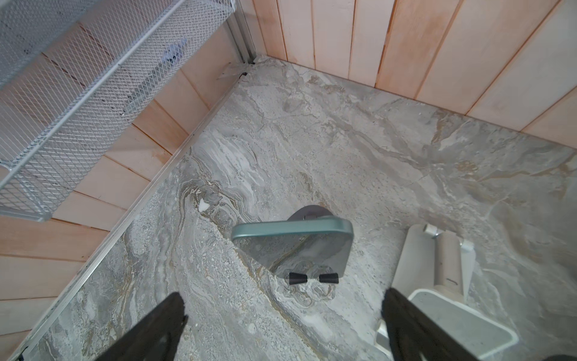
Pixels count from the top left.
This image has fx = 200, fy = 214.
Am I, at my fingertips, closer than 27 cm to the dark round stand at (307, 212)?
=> yes
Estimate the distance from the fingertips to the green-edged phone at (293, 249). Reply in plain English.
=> It measures 4.2 cm.
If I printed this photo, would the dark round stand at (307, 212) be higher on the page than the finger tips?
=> Yes.
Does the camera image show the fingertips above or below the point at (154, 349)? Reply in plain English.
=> The fingertips appear above the point at (154, 349) in the camera image.
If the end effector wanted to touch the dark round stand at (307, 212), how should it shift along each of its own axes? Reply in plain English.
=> Go 3.8 cm right, 7.0 cm down and 17.7 cm forward.
